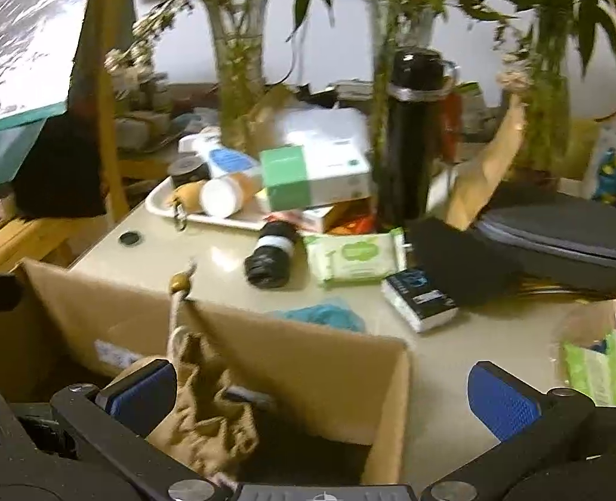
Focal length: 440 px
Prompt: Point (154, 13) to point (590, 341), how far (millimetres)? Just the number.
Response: 623

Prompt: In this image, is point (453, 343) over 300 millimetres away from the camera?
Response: Yes

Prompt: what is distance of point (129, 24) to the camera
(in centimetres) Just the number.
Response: 85.5

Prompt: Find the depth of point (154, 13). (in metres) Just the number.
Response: 0.470

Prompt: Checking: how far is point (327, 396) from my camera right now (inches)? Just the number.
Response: 9.2

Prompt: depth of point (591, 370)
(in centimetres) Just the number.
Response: 33.8

